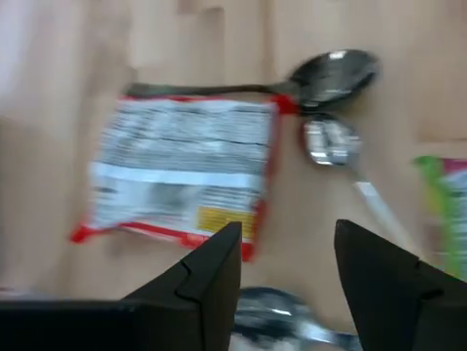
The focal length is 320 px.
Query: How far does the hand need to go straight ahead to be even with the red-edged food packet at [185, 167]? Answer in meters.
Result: 0.092 m
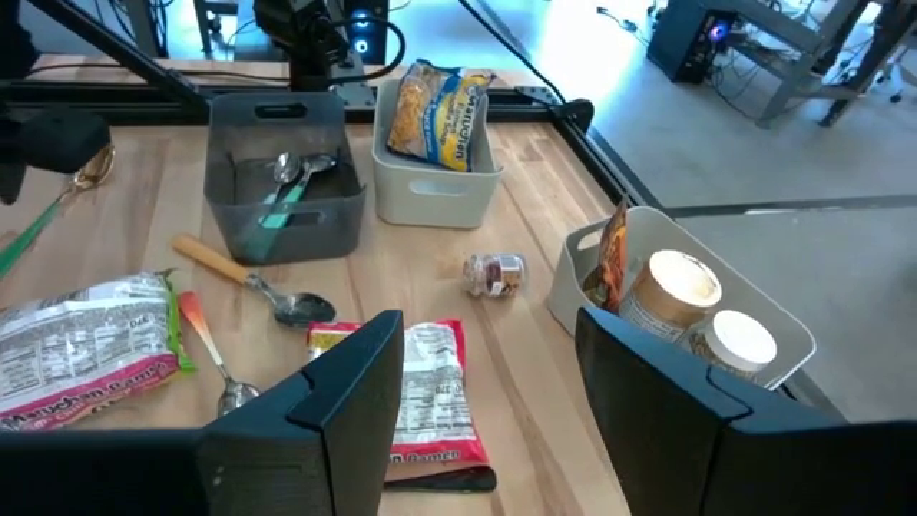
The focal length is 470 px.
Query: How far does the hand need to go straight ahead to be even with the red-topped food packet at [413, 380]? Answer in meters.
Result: 0.199 m
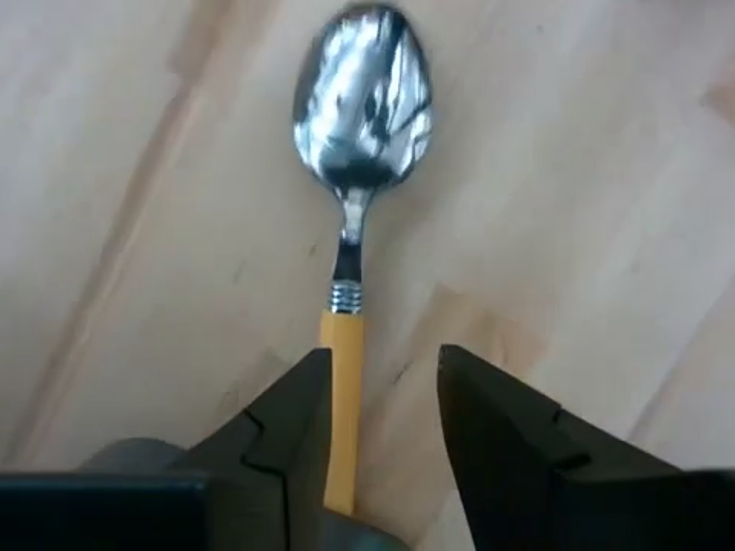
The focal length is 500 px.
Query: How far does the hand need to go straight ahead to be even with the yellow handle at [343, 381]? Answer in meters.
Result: 0.036 m
